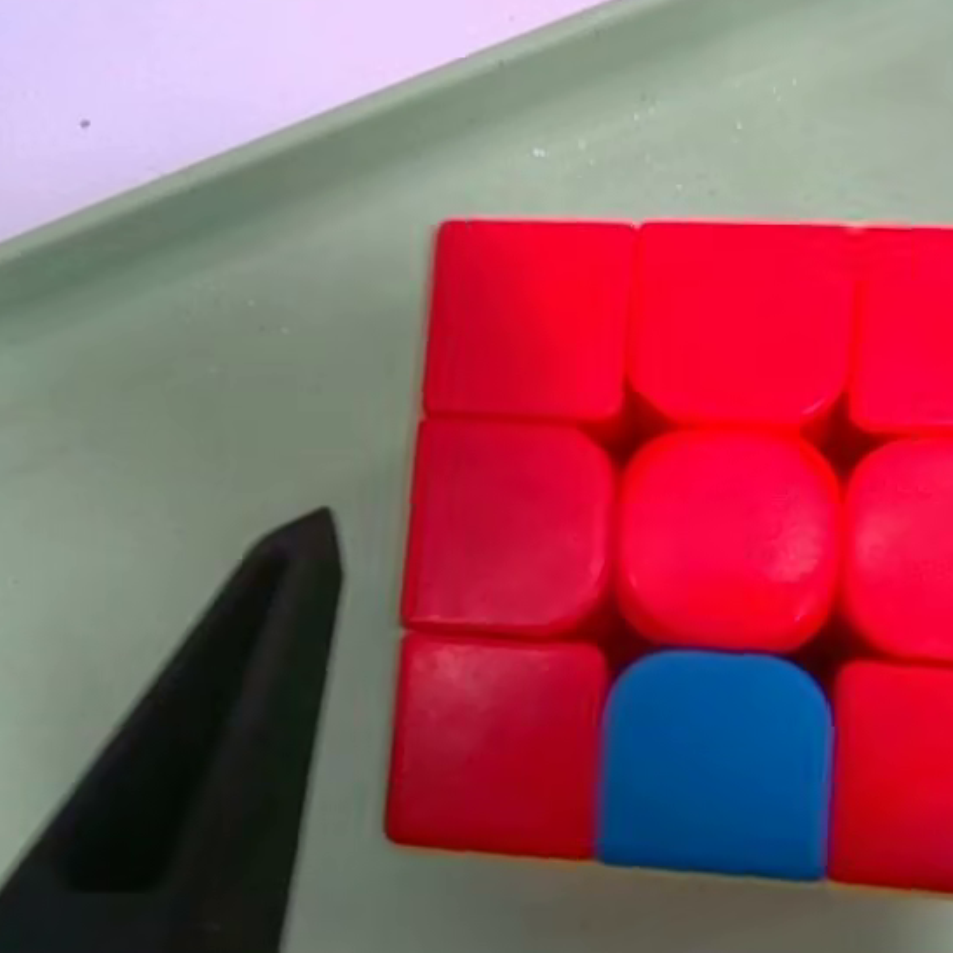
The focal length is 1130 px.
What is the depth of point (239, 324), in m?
0.164
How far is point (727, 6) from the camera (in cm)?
15.5
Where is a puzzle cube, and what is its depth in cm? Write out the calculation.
Pixel: (730, 540)
Opposite edges: (720, 871), (766, 224)
Apparent size = √((766 − 720)² + (871 − 224)²) = 649 px
Real size ≈ 5.5 cm
Distance = focal length × real size ÷ apparent size = 1130 × 5.5 ÷ 649 = 9.6 cm
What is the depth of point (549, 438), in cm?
9.9
